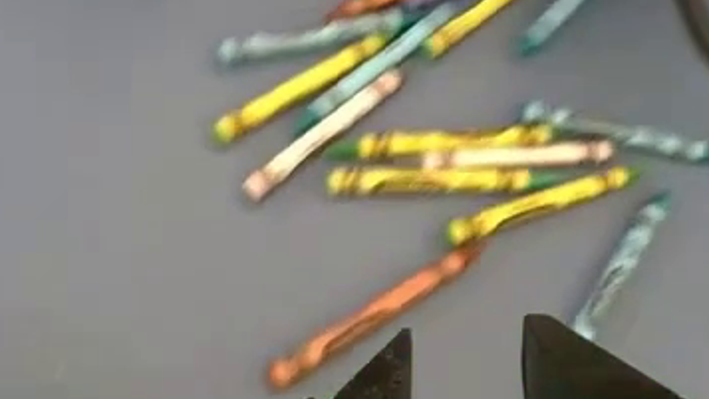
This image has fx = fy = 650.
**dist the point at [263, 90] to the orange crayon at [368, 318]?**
Straight-line distance, the point at [263, 90] to the orange crayon at [368, 318]: 107 millimeters.

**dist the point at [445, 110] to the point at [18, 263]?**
Straight-line distance, the point at [445, 110] to the point at [18, 263]: 172 millimeters.

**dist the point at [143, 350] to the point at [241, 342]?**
Straight-line distance, the point at [143, 350] to the point at [241, 342]: 33 millimeters.

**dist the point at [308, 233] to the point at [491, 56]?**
Straight-line distance, the point at [308, 233] to the point at [491, 56]: 116 millimeters.

